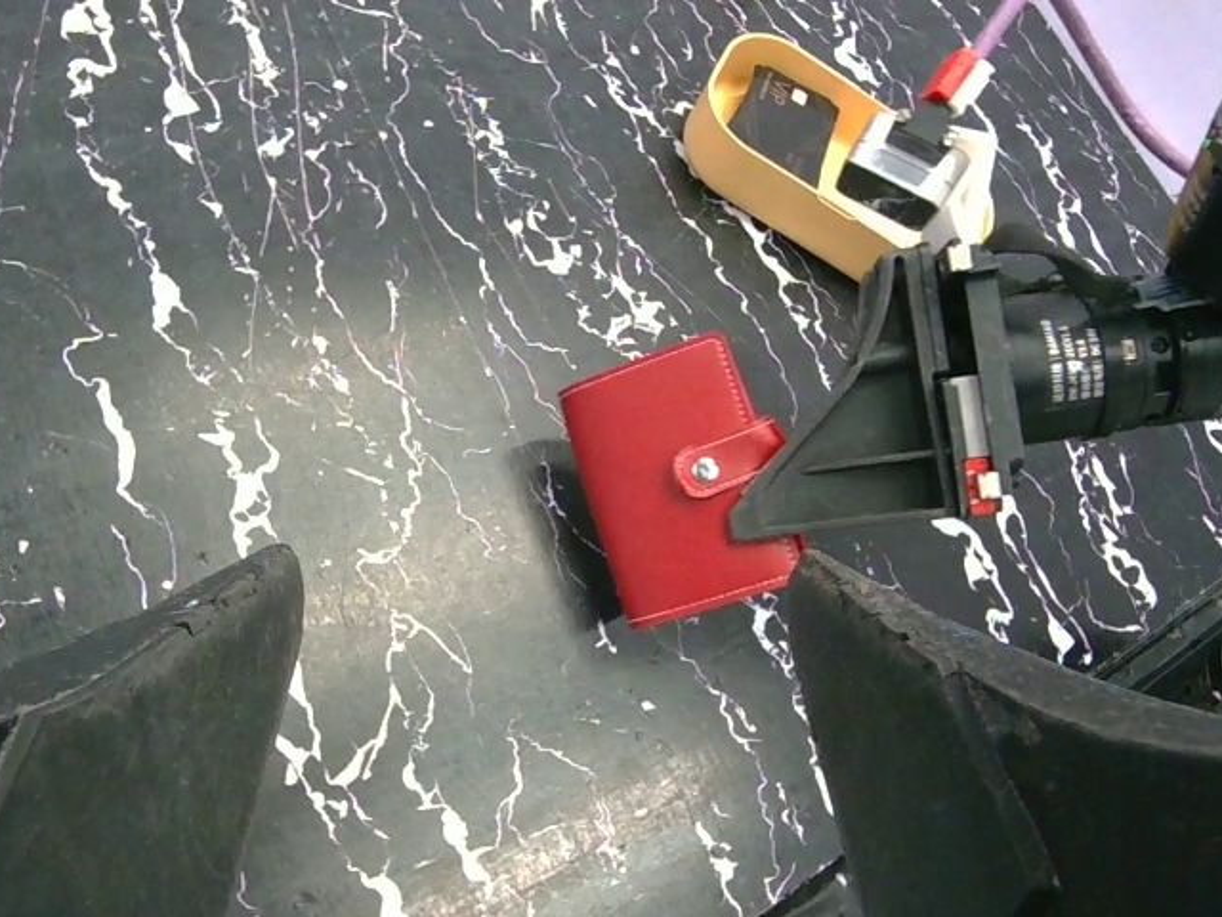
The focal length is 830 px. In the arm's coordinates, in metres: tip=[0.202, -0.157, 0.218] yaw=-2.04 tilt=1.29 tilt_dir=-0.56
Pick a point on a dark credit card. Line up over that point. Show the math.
Dark credit card: pixel (789, 128)
Where the gripper would land: (385, 697)
Gap right in the picture ≈ 0.201 m
Gap up in the picture ≈ 0.326 m
Picture right, in the arm's axes = (cos(yaw), sin(yaw)) = (cos(-2.04), sin(-2.04)) = (-0.452, -0.892)
Picture up, in the arm's axes = (-sin(yaw), cos(yaw)) = (0.892, -0.452)
Move = gap right * picture right + gap up * picture up = 0.201 * (-0.452, -0.892) + 0.326 * (0.892, -0.452) = (0.200, -0.327) m
Target = tip + move = (0.202, -0.157) + (0.200, -0.327) = (0.402, -0.484) m
Length of the move = sqrt(0.200^2 + (-0.327)^2) = 0.383 m
Lined up to begin with (within 0.02 m)? 0.383 >= 0.02, so no
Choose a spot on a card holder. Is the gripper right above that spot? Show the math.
Card holder: pixel (674, 478)
Where the gripper would land: (385, 697)
Gap right in the picture ≈ 0.098 m
Gap up in the picture ≈ 0.081 m
Picture right, in the arm's axes = (cos(yaw), sin(yaw)) = (cos(-2.04), sin(-2.04)) = (-0.452, -0.892)
Picture up, in the arm's axes = (-sin(yaw), cos(yaw)) = (0.892, -0.452)
Move = gap right * picture right + gap up * picture up = 0.098 * (-0.452, -0.892) + 0.081 * (0.892, -0.452) = (0.028, -0.124) m
Target = tip + move = (0.202, -0.157) + (0.028, -0.124) = (0.230, -0.281) m
Length of the move = sqrt(0.028^2 + (-0.124)^2) = 0.127 m
Lined up (within 0.02 m)? 0.127 >= 0.02, so no
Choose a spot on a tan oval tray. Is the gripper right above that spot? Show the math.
Tan oval tray: pixel (736, 163)
Where the gripper would land: (385, 697)
Gap right in the picture ≈ 0.161 m
Gap up in the picture ≈ 0.286 m
Picture right, in the arm's axes = (cos(yaw), sin(yaw)) = (cos(-2.04), sin(-2.04)) = (-0.452, -0.892)
Picture up, in the arm's axes = (-sin(yaw), cos(yaw)) = (0.892, -0.452)
Move = gap right * picture right + gap up * picture up = 0.161 * (-0.452, -0.892) + 0.286 * (0.892, -0.452) = (0.182, -0.273) m
Target = tip + move = (0.202, -0.157) + (0.182, -0.273) = (0.384, -0.430) m
Length of the move = sqrt(0.182^2 + (-0.273)^2) = 0.328 m
Lined up (within 0.02 m)? 0.328 >= 0.02, so no
